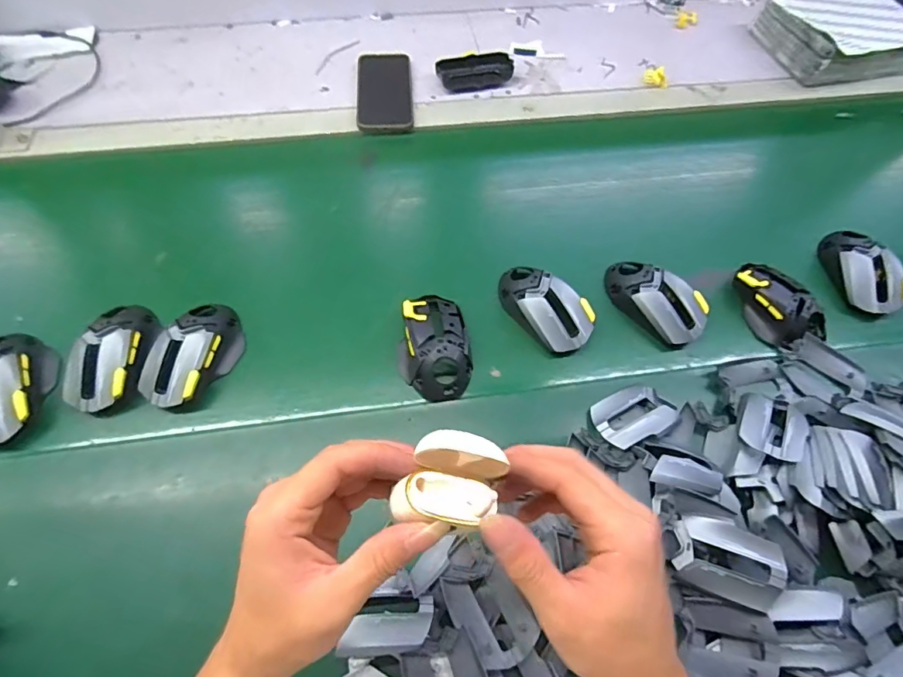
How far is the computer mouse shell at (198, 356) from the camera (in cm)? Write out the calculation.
Opposite edges: (141, 395), (238, 316)
True size across the view: about 12.5 cm
Apparent size = sqrt((238 - 141)^2 + (395 - 316)^2) = 125 px
Focal length: about 500 px
Distance from the camera = focal length * true size / apparent size = 500 * 12.5 / 125 = 50.0 cm
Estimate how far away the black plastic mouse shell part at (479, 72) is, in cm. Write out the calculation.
Opposite edges: (436, 75), (513, 62)
True size across the view: about 11.5 cm
Apparent size = sqrt((513 - 436)^2 + (75 - 62)^2) = 78 px
Distance from the camera = focal length * true size / apparent size = 500 * 11.5 / 78 = 73.7 cm
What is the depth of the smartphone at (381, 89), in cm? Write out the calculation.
Opposite edges: (385, 54), (385, 133)
True size across the view: about 11.4 cm
Apparent size = 133 - 54 = 79 px
Distance from the camera = focal length * true size / apparent size = 500 * 11.4 / 79 = 72.2 cm
